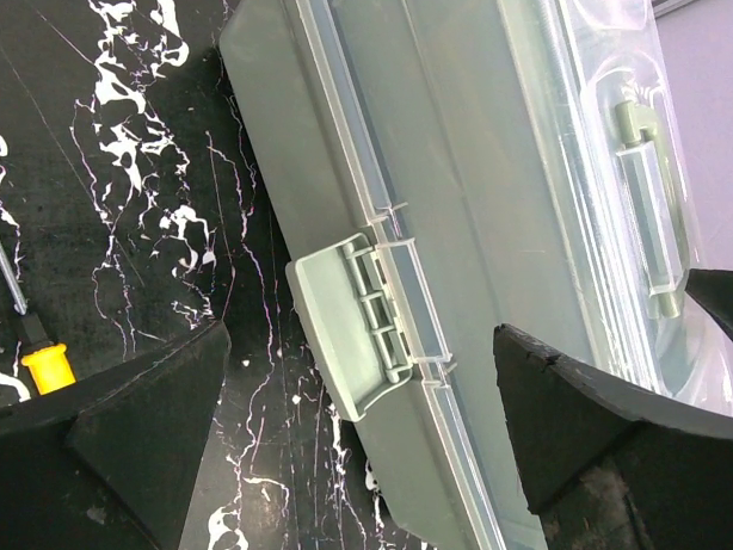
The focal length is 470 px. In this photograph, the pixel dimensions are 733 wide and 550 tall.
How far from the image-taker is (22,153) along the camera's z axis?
237 mm

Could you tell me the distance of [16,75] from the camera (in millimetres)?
239

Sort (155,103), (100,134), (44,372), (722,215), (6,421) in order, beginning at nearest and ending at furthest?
1. (6,421)
2. (44,372)
3. (100,134)
4. (155,103)
5. (722,215)

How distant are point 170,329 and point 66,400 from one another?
0.205 meters

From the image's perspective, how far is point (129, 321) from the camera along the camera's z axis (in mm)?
263

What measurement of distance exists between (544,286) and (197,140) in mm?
233

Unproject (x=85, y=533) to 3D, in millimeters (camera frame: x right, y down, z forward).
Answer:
(-47, 43, 76)

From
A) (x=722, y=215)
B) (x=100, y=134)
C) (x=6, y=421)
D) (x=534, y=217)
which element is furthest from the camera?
(x=722, y=215)

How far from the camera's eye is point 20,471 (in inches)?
2.39

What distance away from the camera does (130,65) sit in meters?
0.279

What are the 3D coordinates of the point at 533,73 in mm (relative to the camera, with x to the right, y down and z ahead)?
(65, -79, 182)

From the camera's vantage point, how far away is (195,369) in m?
0.122

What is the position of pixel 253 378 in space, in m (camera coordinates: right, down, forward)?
(-0.076, 0.070, 0.312)

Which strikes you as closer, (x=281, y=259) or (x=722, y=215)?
(x=281, y=259)

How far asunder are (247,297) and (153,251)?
68 mm

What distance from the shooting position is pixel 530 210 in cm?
19.8

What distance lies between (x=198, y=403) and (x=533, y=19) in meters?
0.181

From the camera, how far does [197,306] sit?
0.291 metres

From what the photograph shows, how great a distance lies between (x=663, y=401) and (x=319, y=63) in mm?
218

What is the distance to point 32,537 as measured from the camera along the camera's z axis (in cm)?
6.7

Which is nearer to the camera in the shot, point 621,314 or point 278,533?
point 621,314

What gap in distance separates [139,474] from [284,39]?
0.236 m

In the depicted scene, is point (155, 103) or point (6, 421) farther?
point (155, 103)
